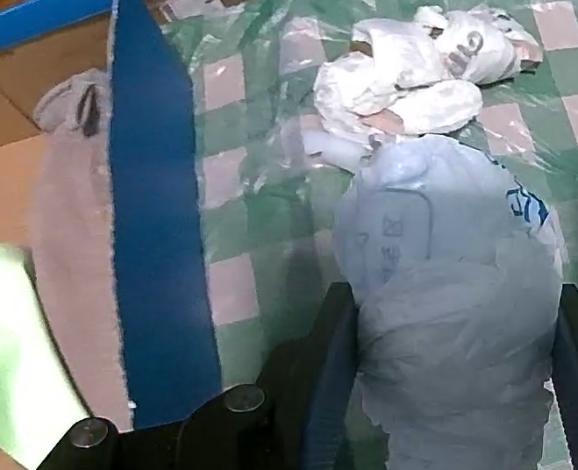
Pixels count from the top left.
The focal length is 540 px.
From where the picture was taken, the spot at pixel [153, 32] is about 28cm away.
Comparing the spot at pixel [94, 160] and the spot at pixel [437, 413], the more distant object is the spot at pixel [94, 160].
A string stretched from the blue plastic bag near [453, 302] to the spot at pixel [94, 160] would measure 24cm.
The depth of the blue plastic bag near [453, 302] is 10cm.
